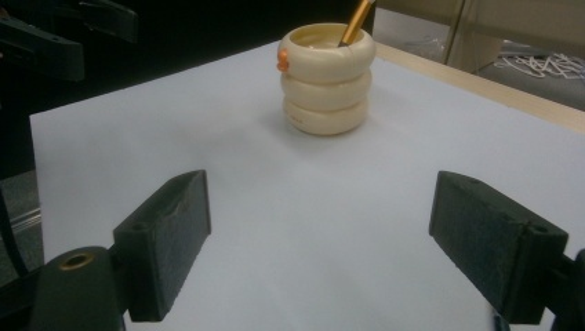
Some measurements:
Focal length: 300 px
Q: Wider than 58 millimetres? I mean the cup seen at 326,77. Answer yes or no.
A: Yes.
